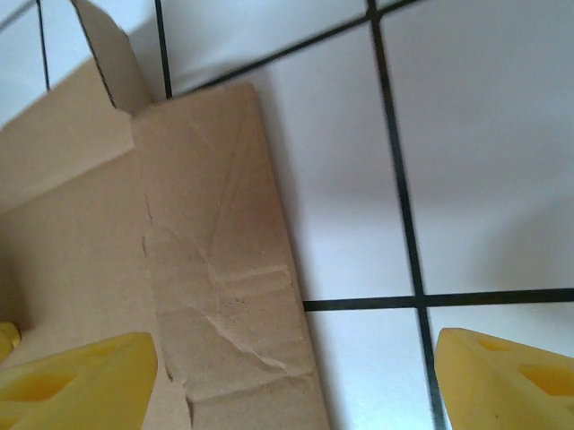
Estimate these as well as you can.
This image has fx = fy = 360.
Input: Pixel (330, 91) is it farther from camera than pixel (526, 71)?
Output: yes
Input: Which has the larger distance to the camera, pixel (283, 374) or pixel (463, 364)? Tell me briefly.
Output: Looks like pixel (283, 374).
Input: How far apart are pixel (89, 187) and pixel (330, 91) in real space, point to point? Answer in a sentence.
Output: I'd say 15.0 centimetres.
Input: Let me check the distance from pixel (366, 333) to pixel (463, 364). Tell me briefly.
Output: Estimated: 4.9 centimetres.
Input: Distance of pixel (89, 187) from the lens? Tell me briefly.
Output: Depth: 20.1 centimetres.
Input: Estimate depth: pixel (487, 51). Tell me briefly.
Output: 10.7 centimetres or so.
